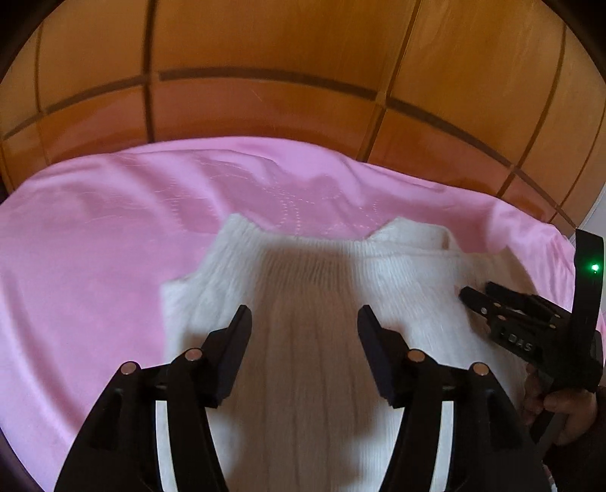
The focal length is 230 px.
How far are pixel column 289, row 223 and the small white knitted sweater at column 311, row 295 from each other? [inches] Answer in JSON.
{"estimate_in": 4}

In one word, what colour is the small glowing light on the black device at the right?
Green

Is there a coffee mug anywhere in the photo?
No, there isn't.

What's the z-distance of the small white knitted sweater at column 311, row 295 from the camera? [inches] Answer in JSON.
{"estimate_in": 7}

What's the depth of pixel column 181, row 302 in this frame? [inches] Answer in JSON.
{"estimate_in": 6}

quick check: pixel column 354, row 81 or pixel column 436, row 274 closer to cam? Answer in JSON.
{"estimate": "pixel column 436, row 274"}

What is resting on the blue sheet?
The sheet is pink, not blue, and a whitish knitted garment is resting on it.

